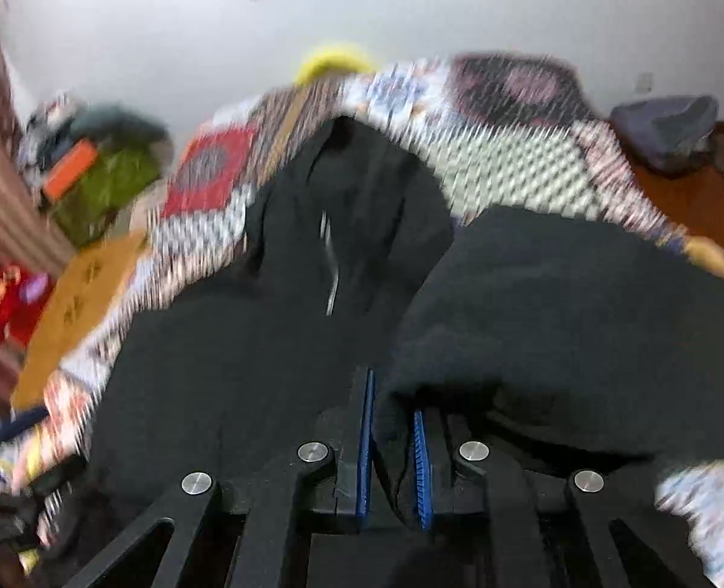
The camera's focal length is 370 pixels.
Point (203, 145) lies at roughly 0.639 m from the camera.
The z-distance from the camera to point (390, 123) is 0.545 m.
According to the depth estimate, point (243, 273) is 0.358 m from the camera.
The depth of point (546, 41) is 1.029 m.
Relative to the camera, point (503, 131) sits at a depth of 0.492 m.
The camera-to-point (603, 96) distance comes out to 1.137 m.
